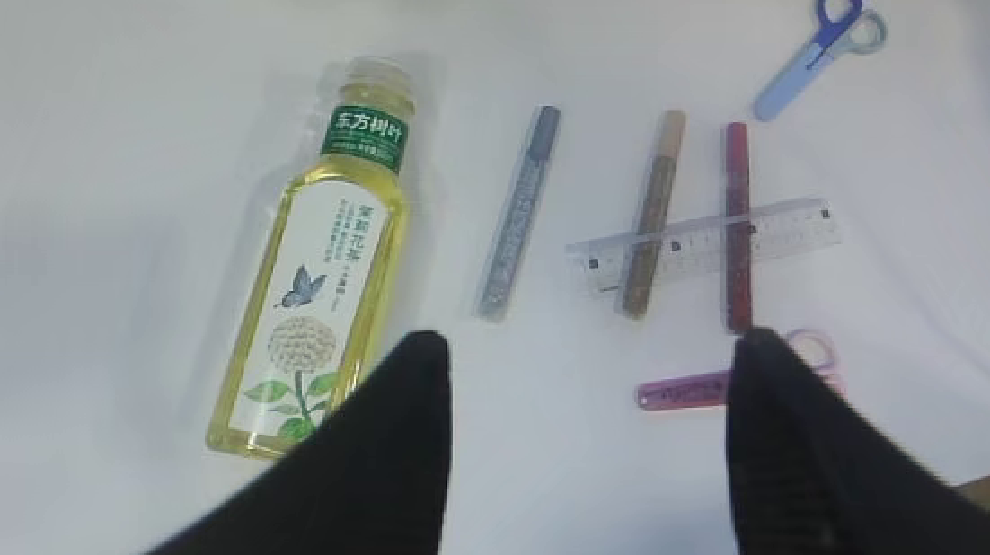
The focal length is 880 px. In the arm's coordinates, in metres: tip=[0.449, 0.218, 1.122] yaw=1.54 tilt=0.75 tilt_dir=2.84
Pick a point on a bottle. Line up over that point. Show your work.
Bottle: at (317, 304)
Spot straight below the gripper: (411, 452)
Error right in the image ≈ -0.051 m
Error up in the image ≈ 0.061 m
Image right, in the arm's axes = (cos(yaw), sin(yaw)) = (cos(1.54), sin(1.54)) = (0.031, 1.000)
Image up, in the arm's axes = (-sin(yaw), cos(yaw)) = (-1.000, 0.031)
Move = error right · image right + error up · image up = -0.051 · (0.031, 1.000) + 0.061 · (-1.000, 0.031) = (-0.063, -0.049) m
Goal = tip + move = (0.449, 0.218) + (-0.063, -0.049) = (0.386, 0.169) m
Length of the move = √((-0.063)² + (-0.049)²) = 0.080 m
Already lined up (within 0.02 m)? 0.080 ≥ 0.02, so no
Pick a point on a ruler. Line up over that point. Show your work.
Ruler: at (793, 227)
Spot straight below the gripper: (411, 452)
Error right in the image ≈ 0.216 m
Error up in the image ≈ 0.131 m
Image right, in the arm's axes = (cos(yaw), sin(yaw)) = (cos(1.54), sin(1.54)) = (0.031, 1.000)
Image up, in the arm's axes = (-sin(yaw), cos(yaw)) = (-1.000, 0.031)
Move = error right · image right + error up · image up = 0.216 · (0.031, 1.000) + 0.131 · (-1.000, 0.031) = (-0.124, 0.220) m
Goal = tip + move = (0.449, 0.218) + (-0.124, 0.220) = (0.325, 0.438) m
Length of the move = √((-0.124)² + 0.220²) = 0.253 m
Already lined up (within 0.02 m)? 0.253 ≥ 0.02, so no
